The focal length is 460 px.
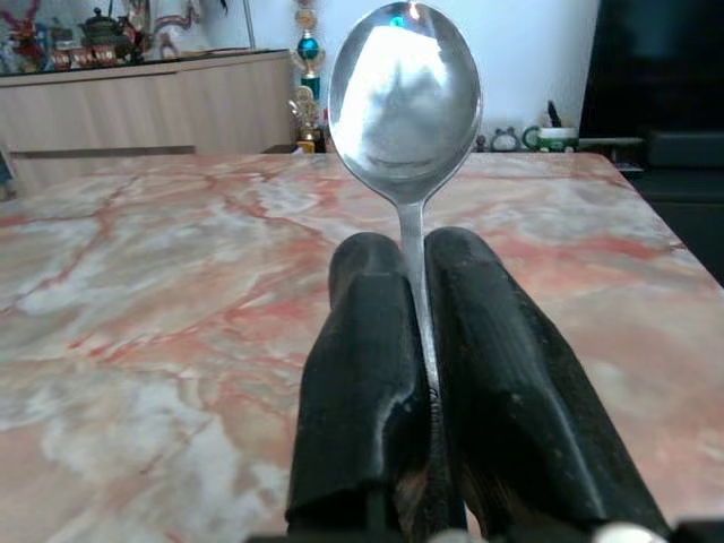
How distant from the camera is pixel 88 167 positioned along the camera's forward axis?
43.79 inches

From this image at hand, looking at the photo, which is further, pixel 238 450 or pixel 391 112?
pixel 238 450

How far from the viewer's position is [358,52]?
0.114 m

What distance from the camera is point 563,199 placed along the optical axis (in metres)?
0.532

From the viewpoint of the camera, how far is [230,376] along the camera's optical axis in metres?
0.283

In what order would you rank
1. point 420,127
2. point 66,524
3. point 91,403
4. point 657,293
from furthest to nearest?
point 657,293 → point 91,403 → point 66,524 → point 420,127

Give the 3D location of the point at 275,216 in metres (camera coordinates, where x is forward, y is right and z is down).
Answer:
(0.543, -0.101, -0.065)

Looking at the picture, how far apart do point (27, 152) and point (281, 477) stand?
1293 millimetres

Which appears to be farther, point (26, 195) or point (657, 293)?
point (26, 195)

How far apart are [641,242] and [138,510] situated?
44.5cm

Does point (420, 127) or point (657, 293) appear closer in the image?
point (420, 127)

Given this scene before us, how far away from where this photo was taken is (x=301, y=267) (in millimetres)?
413

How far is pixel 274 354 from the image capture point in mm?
301

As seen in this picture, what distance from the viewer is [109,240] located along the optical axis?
51.1cm

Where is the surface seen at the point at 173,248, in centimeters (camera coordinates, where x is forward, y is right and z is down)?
(47.7, -19.8, -2.3)

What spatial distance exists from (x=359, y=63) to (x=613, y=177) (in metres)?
0.601

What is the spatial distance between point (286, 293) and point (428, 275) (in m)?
0.288

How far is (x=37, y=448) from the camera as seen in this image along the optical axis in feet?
0.794

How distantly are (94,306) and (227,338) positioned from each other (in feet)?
0.470

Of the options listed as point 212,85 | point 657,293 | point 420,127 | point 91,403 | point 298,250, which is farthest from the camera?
point 212,85

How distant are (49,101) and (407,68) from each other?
1239 mm

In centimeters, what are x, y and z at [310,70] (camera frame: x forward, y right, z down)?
(142.3, -15.4, -63.9)

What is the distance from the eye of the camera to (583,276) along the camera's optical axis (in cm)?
36.4
